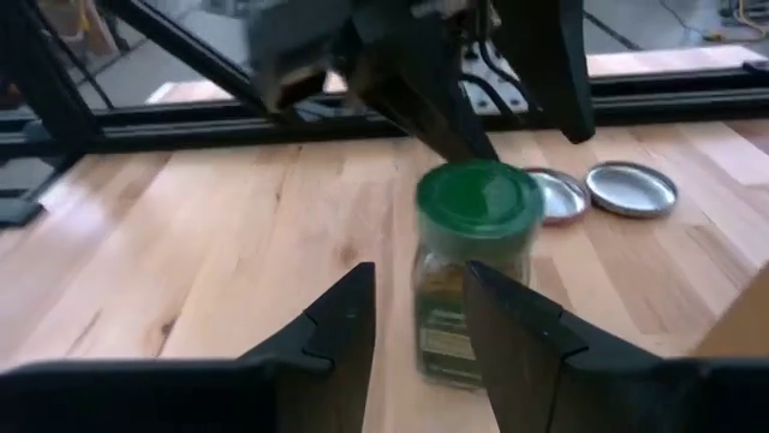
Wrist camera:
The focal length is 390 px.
### Compared with the green-capped spice jar @ 478,196, is the small round dish @ 633,191 closer to the camera or farther from it? Answer in JSON.
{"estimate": "farther"}

### Horizontal direction for moving the green-capped spice jar @ 478,196 to the small round dish @ 633,191? (left/right)
Answer in JSON.
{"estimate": "right"}

